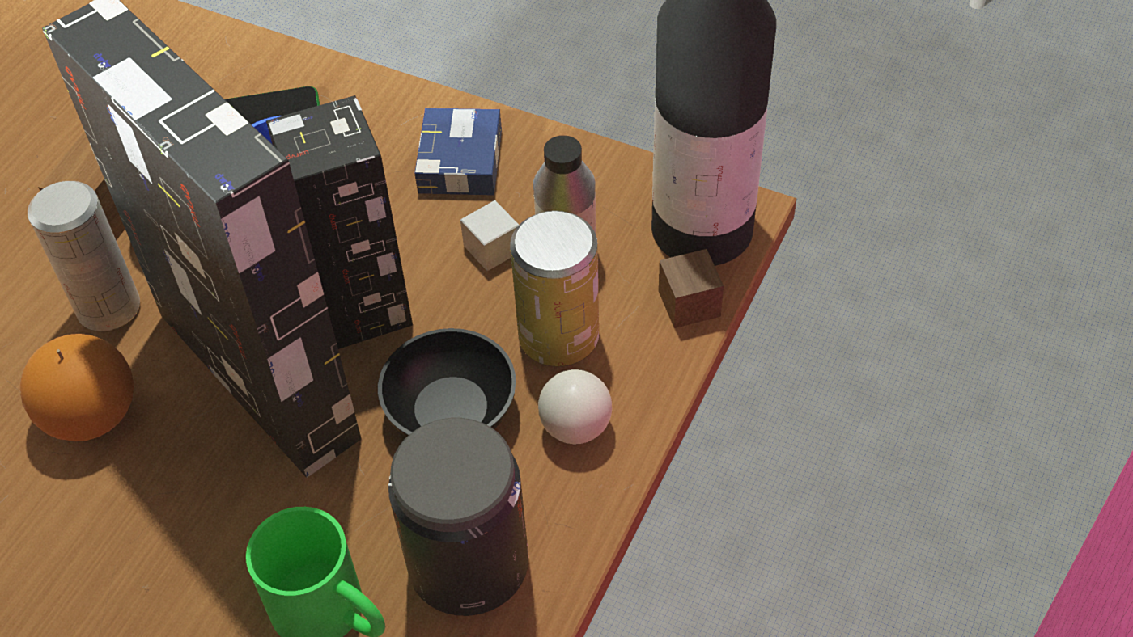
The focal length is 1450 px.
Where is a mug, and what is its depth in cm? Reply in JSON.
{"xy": [301, 564], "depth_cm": 106.1}
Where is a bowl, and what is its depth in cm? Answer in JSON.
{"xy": [447, 380], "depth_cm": 116.1}
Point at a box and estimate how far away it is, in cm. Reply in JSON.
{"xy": [346, 217], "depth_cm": 107.4}
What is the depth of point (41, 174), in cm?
131.7
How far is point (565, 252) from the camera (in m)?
1.084
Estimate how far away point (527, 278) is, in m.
1.087
